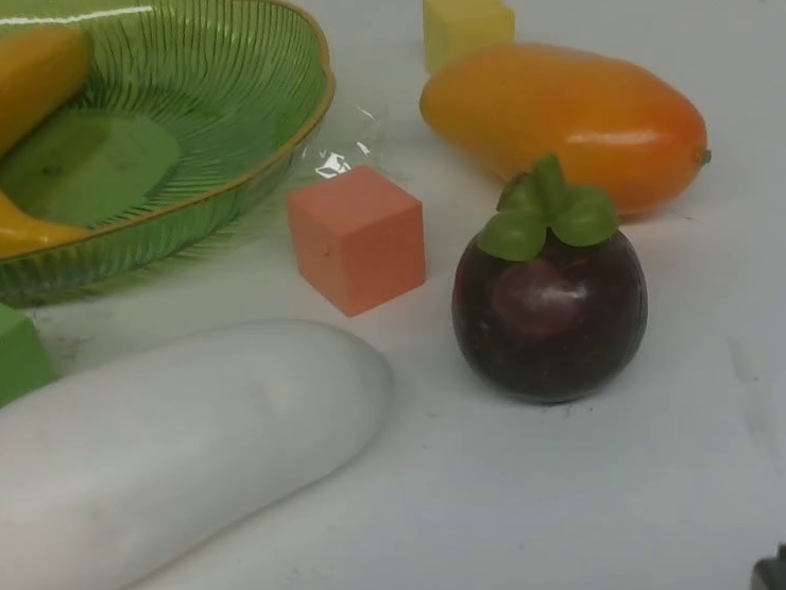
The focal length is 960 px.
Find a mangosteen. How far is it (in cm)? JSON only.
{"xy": [548, 314], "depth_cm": 28.6}
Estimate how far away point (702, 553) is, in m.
0.274
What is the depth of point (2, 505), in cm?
22.8
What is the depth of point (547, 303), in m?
0.285
